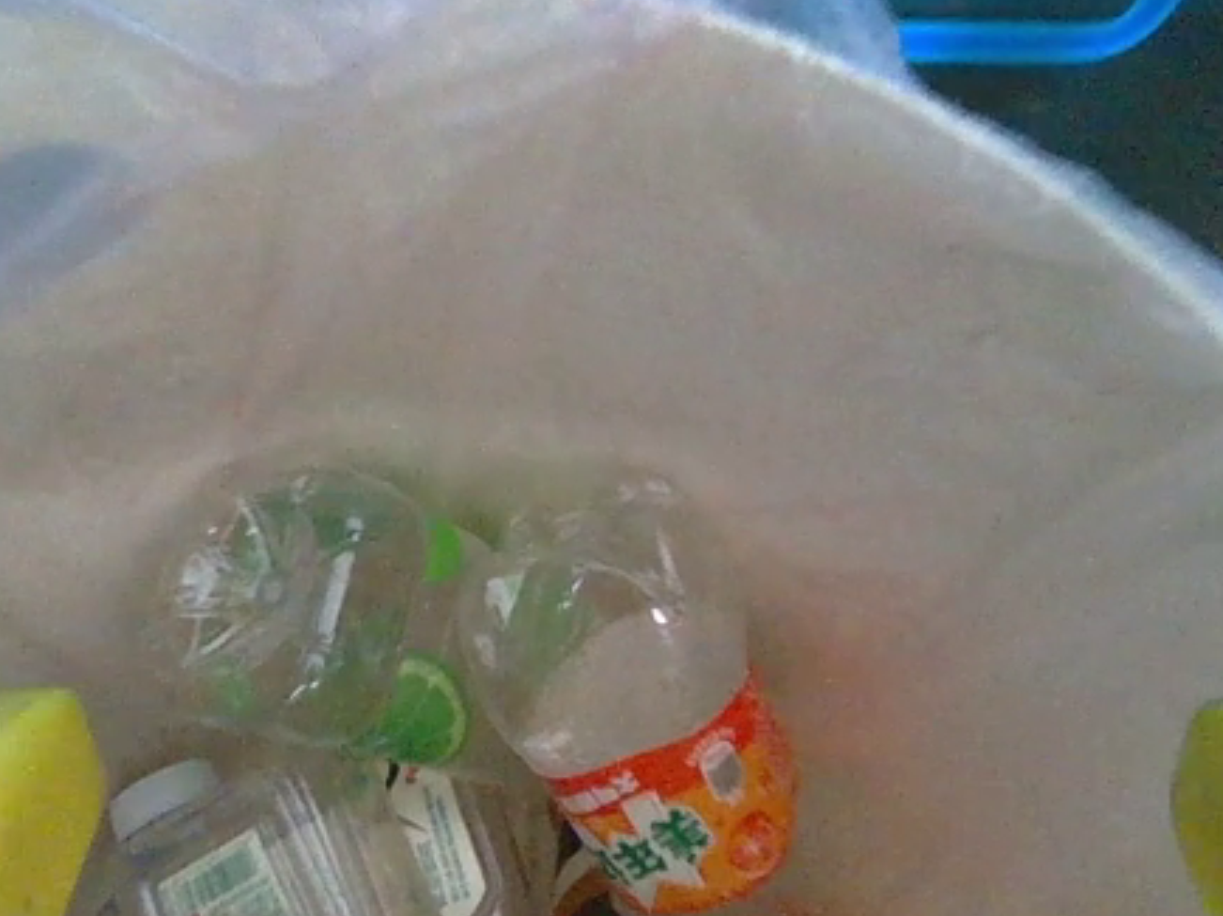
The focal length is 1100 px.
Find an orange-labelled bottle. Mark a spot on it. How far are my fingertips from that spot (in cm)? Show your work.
Where the fingertips would meet: pixel (631, 751), depth: about 9.3 cm
Orange-labelled bottle: pixel (672, 782), depth: about 23.0 cm
Ahead = object depth - fingertip depth = 23.0 - 9.3 = 13.7 cm
Right of the fingertips: about 1.0 cm
Down from the fingertips: about 5.7 cm
Straight-line distance = sqrt(ahead^2 + right^2 + down^2) = sqrt(13.7^2 + 1.0^2 + 5.7^2) = 14.9 cm
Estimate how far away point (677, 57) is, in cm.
15.8
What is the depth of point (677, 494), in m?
0.256
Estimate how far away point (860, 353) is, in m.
0.190
